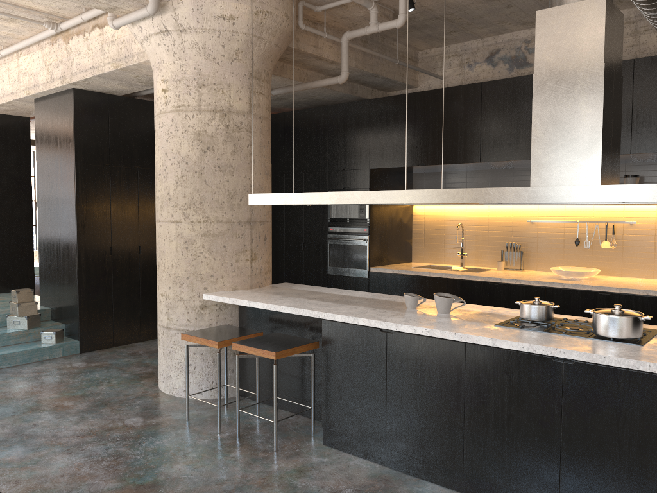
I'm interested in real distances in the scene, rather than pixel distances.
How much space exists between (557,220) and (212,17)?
4370mm

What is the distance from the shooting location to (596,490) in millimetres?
2840

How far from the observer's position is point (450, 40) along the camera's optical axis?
7.14 meters

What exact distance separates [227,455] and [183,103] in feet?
9.43

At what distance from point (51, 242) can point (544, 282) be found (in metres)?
5.67

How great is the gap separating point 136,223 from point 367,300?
3763 mm

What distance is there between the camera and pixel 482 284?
20.1ft

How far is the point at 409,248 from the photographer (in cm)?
779

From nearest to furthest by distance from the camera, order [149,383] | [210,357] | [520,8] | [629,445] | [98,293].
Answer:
[629,445] → [210,357] → [149,383] → [520,8] → [98,293]

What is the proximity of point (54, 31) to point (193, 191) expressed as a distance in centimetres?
276

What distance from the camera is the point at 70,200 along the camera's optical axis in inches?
257

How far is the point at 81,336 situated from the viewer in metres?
6.56

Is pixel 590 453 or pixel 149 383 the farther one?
pixel 149 383

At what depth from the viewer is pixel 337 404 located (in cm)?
391

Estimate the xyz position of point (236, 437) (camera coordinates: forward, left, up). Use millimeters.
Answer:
(4155, 672, -1394)

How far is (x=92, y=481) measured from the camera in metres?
3.48

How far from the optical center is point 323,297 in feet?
15.2

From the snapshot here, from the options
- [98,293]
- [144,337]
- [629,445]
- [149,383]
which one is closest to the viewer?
[629,445]

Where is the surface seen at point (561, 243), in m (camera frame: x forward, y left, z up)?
(6.56, -2.68, 0.03)

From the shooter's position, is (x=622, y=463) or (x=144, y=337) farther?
(x=144, y=337)

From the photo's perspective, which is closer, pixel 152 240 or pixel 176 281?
pixel 176 281

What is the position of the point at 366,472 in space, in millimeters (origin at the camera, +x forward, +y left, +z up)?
(3610, -242, -1431)

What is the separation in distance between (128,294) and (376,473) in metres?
4.46
